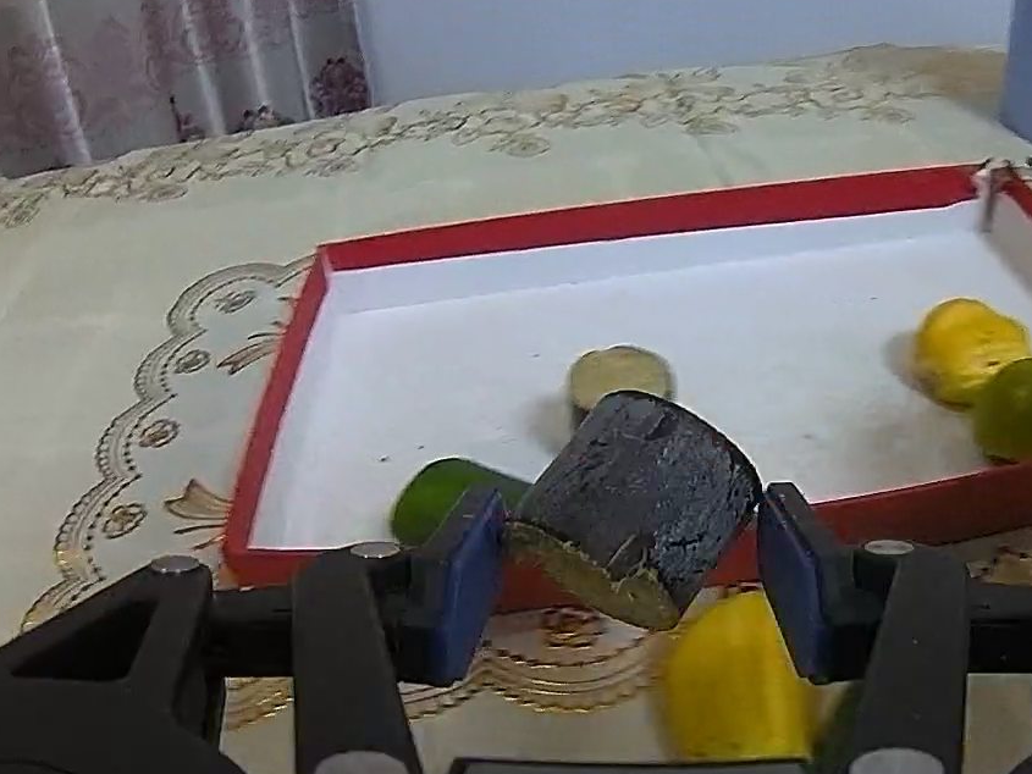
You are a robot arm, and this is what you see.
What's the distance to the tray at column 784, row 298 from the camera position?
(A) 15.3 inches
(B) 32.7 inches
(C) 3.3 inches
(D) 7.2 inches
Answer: A
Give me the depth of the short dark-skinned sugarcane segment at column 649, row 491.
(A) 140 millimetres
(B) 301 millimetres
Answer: A
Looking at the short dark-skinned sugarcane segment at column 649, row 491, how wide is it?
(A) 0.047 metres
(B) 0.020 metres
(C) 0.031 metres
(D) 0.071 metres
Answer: C
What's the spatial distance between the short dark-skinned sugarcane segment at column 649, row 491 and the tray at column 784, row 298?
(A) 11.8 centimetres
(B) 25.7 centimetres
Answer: B
